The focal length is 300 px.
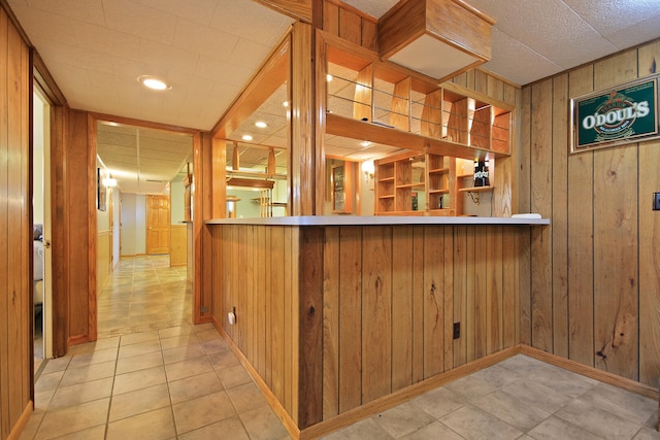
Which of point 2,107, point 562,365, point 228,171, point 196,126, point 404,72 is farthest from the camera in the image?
point 228,171

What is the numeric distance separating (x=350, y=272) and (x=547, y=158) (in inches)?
75.6

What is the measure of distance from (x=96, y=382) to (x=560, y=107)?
12.5 ft

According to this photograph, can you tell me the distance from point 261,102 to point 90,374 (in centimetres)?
229

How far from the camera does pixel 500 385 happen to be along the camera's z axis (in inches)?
77.3

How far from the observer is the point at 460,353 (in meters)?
2.07

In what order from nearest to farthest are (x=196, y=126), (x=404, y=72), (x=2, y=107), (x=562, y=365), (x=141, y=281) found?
(x=2, y=107)
(x=404, y=72)
(x=562, y=365)
(x=196, y=126)
(x=141, y=281)

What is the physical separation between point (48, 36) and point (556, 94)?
327 cm

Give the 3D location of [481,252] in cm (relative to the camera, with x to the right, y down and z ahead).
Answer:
(108, 24, 218)

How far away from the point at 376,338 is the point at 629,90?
2255 mm

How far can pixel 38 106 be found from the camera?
2.66 m

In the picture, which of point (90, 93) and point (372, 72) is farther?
point (90, 93)

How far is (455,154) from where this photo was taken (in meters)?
2.46

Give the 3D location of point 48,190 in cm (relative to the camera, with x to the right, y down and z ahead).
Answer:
(-220, -23, 238)

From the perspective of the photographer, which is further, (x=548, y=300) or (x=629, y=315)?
(x=548, y=300)

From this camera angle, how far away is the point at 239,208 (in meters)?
11.1

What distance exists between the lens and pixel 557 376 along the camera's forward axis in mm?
2100

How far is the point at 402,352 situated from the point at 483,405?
0.54 m

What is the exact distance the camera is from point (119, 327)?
10.2 ft

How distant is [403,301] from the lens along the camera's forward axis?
1.79 metres

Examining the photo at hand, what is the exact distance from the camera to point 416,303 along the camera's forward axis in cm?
184

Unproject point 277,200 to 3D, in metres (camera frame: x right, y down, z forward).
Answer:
(-1.54, -0.58, 9.04)
